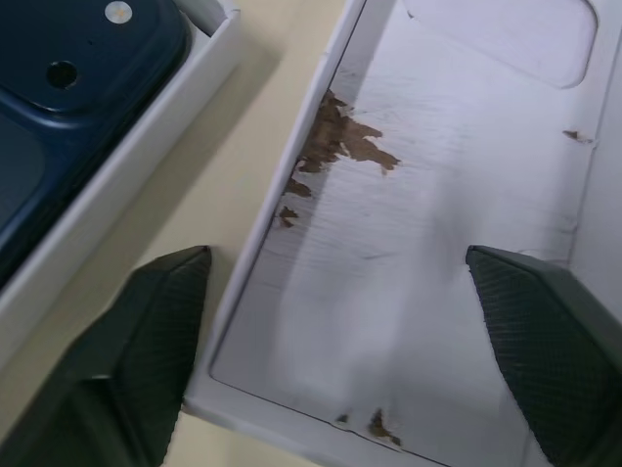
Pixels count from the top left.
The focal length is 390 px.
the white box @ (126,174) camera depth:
3.7 inches
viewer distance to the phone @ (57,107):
3.2 inches
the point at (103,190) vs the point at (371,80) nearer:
The point at (103,190)
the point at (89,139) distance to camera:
3.3 inches
